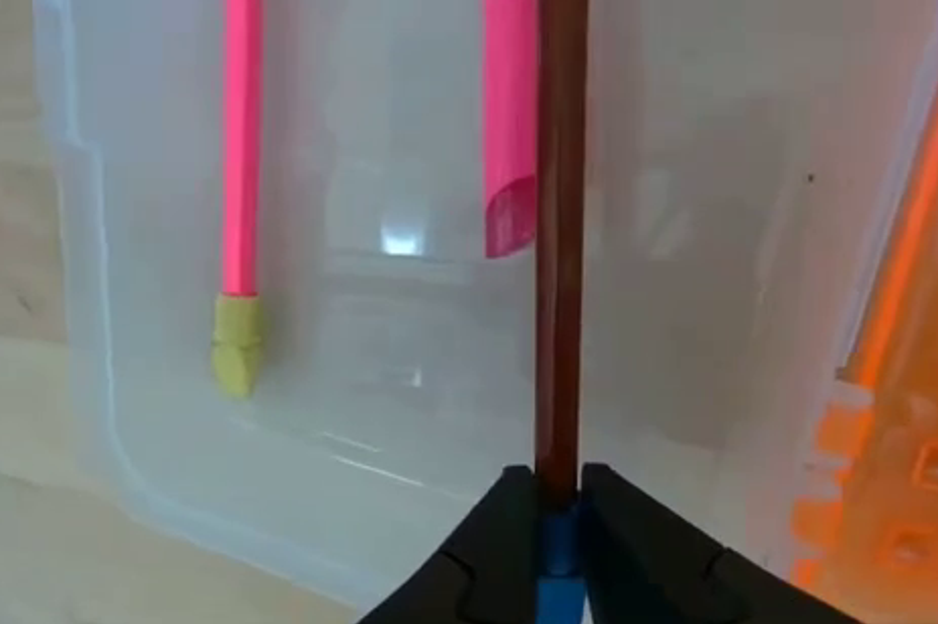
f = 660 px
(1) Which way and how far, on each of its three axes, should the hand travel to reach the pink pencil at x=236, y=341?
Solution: 6.8 cm left; 1.1 cm up; 4.6 cm forward
